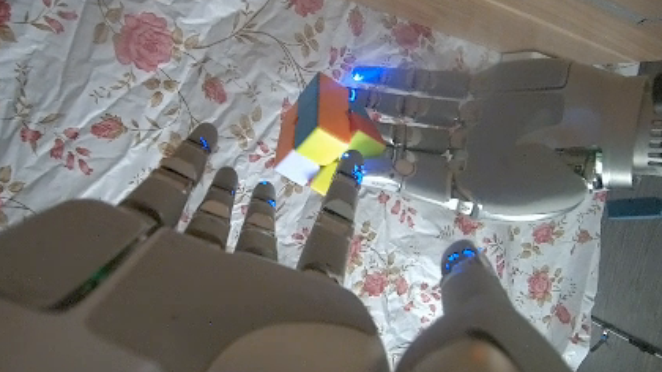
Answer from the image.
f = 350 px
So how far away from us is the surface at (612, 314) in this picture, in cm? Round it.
Estimated at 176 cm.
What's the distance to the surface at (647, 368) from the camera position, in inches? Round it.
Its depth is about 64 in.
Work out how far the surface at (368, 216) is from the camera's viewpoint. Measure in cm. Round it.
Roughly 67 cm.
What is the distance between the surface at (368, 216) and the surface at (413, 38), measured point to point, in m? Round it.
Roughly 0.32 m in a straight line.
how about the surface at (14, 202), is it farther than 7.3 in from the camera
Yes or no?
Yes.
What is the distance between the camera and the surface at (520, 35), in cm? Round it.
About 67 cm.
